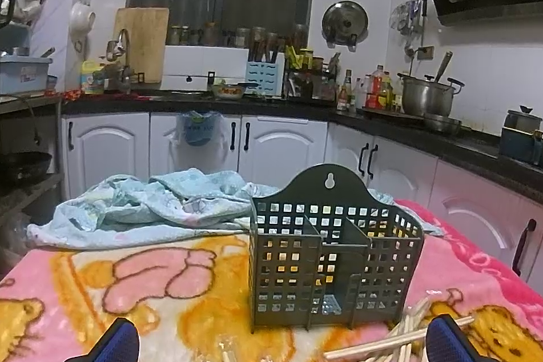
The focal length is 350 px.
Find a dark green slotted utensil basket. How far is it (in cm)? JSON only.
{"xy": [333, 254], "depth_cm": 35.3}
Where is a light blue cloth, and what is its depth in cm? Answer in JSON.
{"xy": [127, 211], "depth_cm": 53.7}
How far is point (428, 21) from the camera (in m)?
1.594
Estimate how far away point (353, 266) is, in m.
0.349
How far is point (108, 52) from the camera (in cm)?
145.8
